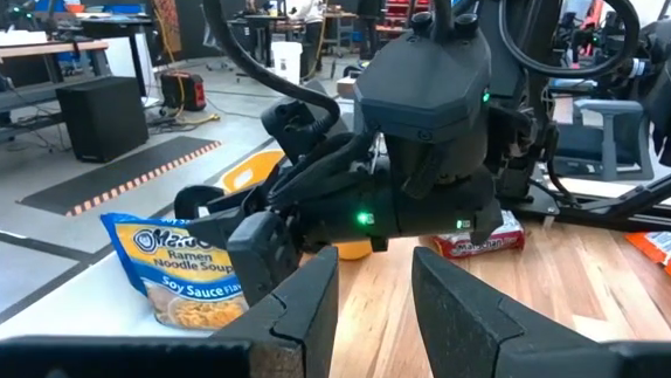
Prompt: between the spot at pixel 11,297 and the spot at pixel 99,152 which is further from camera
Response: spot at pixel 99,152

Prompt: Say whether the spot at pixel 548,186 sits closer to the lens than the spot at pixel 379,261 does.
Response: nope

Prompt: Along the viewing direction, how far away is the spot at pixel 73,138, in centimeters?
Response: 298

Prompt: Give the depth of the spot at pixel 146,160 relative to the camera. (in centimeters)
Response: 302

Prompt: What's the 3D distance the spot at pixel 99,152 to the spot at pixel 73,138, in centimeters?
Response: 25

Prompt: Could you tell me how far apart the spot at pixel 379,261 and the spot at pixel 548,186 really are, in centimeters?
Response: 31

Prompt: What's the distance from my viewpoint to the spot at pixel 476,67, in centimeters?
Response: 17

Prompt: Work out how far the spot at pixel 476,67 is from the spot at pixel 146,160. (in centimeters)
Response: 325

